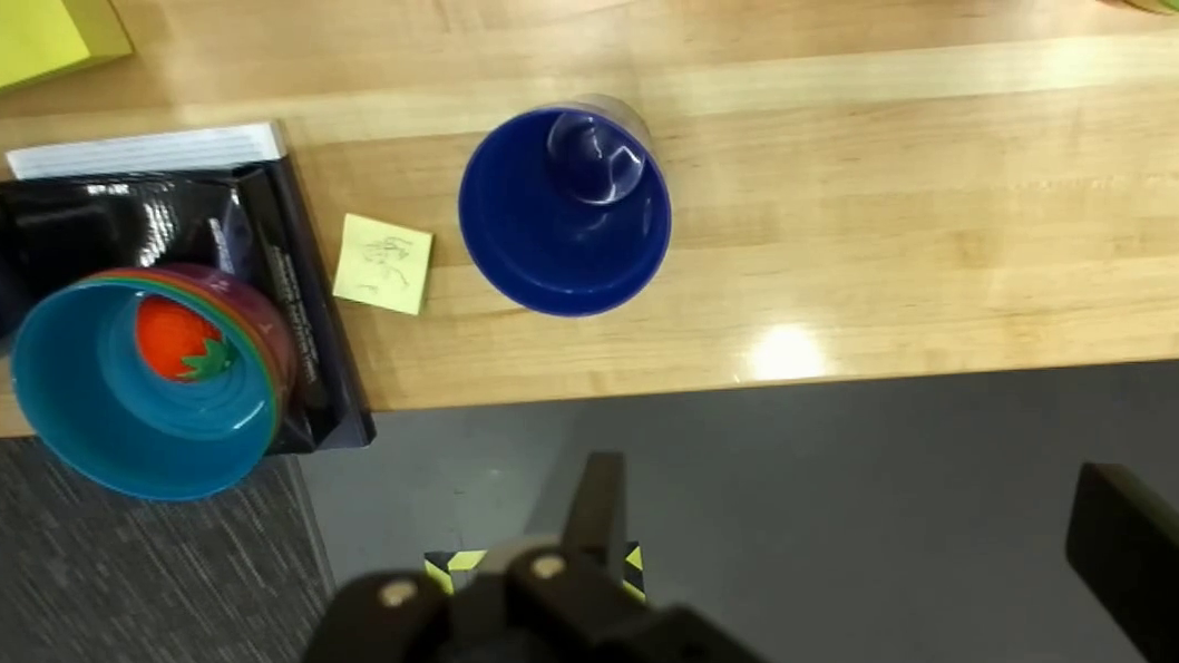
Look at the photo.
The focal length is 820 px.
A grasp on the sticky note requires a jaw opening of about 52 mm.
The actual distance between the toy tomato at [174, 341] and the dark blue cup at [564, 212] is close to 203 mm.
Looking at the toy tomato and the dark blue cup, the one further back is the dark blue cup.
